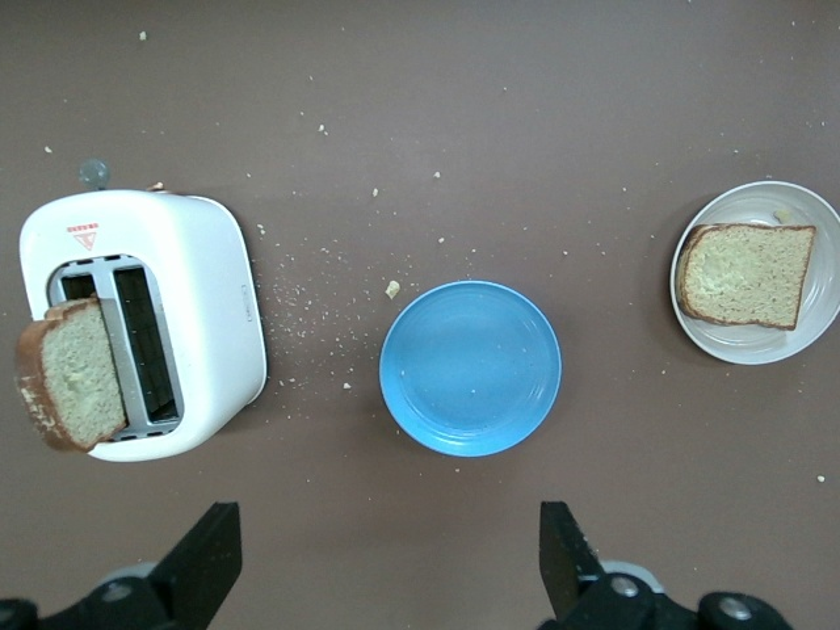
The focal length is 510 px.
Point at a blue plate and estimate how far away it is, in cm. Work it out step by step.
Position in the image: (470, 366)
Edges: (407, 432), (533, 305)
Apparent size = √((533 - 407)² + (432 - 305)²) = 179 px
Physical size ≈ 19.7 cm
Depth = focal length · physical size / apparent size = 510 · 19.7 / 179 = 56.1 cm
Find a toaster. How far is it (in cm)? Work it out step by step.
Position in the image: (162, 256)
Edges: (119, 190), (175, 454)
Apparent size = √((175 - 119)² + (454 - 190)²) = 270 px
Physical size ≈ 21.4 cm
Depth = focal length · physical size / apparent size = 510 · 21.4 / 270 = 40.4 cm
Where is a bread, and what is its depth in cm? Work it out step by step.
Position in the image: (68, 383)
Edges: (51, 308), (82, 451)
Apparent size = √((82 - 51)² + (451 - 308)²) = 146 px
Physical size ≈ 10.5 cm
Depth = focal length · physical size / apparent size = 510 · 10.5 / 146 = 36.7 cm
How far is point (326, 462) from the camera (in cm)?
59.4
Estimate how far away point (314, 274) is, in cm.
55.7
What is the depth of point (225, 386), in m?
0.441
